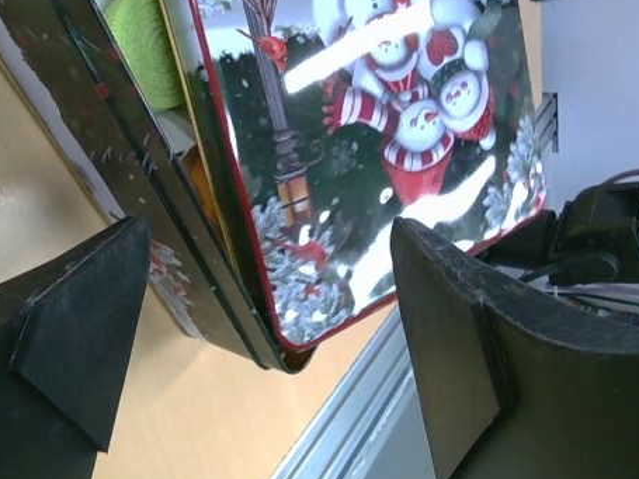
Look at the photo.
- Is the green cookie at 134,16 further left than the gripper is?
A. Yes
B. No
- A.
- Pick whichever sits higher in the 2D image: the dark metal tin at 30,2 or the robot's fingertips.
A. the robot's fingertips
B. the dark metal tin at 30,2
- B.
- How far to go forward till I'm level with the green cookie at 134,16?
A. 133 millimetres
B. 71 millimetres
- B.
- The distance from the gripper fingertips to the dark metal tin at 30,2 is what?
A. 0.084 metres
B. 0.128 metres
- A.
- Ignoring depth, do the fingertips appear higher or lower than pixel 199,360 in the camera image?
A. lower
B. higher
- B.
